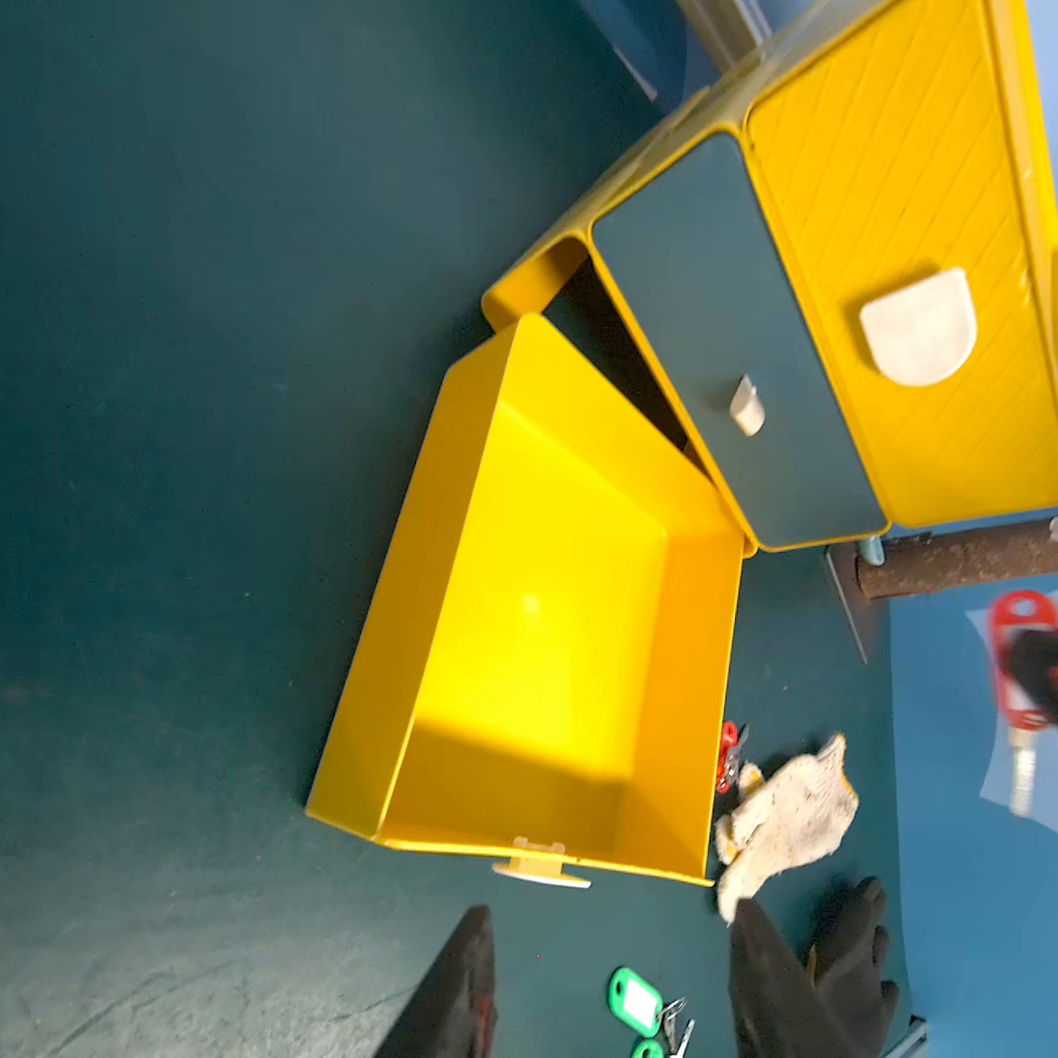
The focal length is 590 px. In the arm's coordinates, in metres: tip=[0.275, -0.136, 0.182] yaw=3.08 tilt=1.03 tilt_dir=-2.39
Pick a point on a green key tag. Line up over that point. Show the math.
Green key tag: pixel (635, 1001)
Where the gripper would land: (251, 790)
Error right in the picture ≈ 0.202 m
Error up in the picture ≈ -0.125 m
Picture right, in the arm's axes = (cos(yaw), sin(yaw)) = (cos(3.08), sin(3.08)) = (-0.998, 0.062)
Picture up, in the arm's axes = (-sin(yaw), cos(yaw)) = (-0.062, -0.998)
Move = error right · picture right + error up · picture up = 0.202 · (-0.998, 0.062) + (-0.125) · (-0.062, -0.998) = (-0.194, 0.137) m
Target = tip + move = (0.275, -0.136) + (-0.194, 0.137) = (0.081, 0.001) m
Distance to move = √((-0.194)² + 0.137²) = 0.237 m
Already lined up (within 0.02 m)? 0.237 ≥ 0.02, so no
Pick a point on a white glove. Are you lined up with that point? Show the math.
White glove: pixel (793, 817)
Where the gripper would land: (251, 790)
Error right in the picture ≈ 0.380 m
Error up in the picture ≈ -0.060 m
Picture right, in the arm's axes = (cos(yaw), sin(yaw)) = (cos(3.08), sin(3.08)) = (-0.998, 0.062)
Picture up, in the arm's axes = (-sin(yaw), cos(yaw)) = (-0.062, -0.998)
Move = error right · picture right + error up · picture up = 0.380 · (-0.998, 0.062) + (-0.060) · (-0.062, -0.998) = (-0.376, 0.083) m
Target = tip + move = (0.275, -0.136) + (-0.376, 0.083) = (-0.101, -0.053) m
Distance to move = √((-0.376)² + 0.083²) = 0.385 m
Lined up (within 0.02 m)? 0.385 ≥ 0.02, so no
